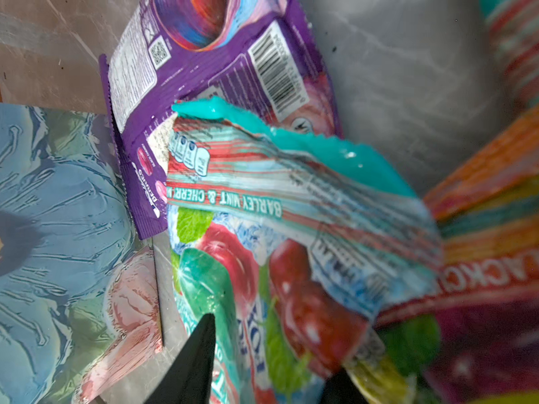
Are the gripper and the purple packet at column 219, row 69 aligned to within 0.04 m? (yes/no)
No.
